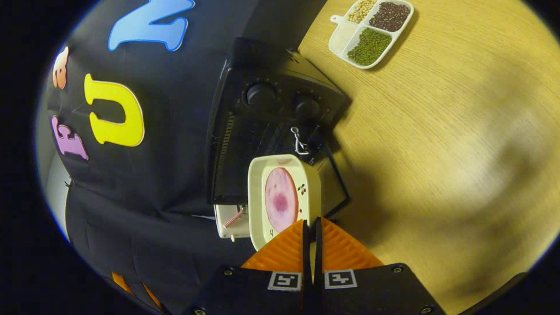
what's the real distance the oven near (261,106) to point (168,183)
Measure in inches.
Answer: ~27.4in
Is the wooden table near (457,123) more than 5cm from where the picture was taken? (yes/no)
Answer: yes
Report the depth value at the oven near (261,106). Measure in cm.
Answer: ~22.0cm
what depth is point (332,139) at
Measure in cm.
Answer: ~30.5cm
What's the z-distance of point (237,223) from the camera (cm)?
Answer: ~52.2cm
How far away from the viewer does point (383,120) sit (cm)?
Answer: ~20.7cm
